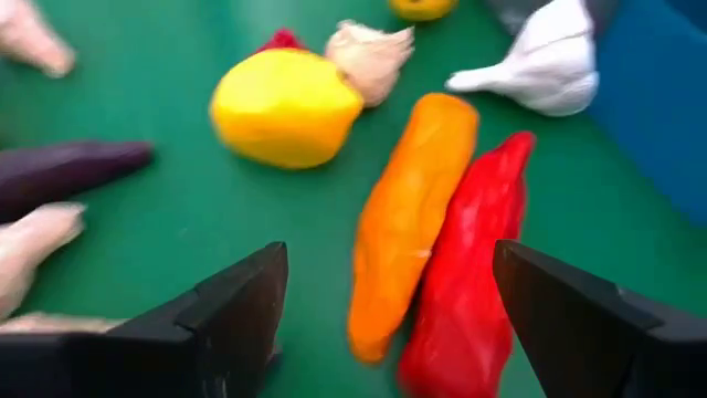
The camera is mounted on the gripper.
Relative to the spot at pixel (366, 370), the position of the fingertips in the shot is higher.
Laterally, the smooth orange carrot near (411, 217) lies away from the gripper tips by 1.3 centimetres right.
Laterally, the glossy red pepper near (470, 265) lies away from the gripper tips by 3.5 centimetres right.
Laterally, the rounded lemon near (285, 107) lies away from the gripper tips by 4.0 centimetres left.
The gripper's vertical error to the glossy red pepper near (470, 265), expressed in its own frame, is 1.8 centimetres down.
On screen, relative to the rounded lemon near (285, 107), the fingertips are lower.
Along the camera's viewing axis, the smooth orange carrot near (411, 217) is 14.6 centimetres out.
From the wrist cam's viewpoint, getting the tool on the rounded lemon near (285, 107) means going up.
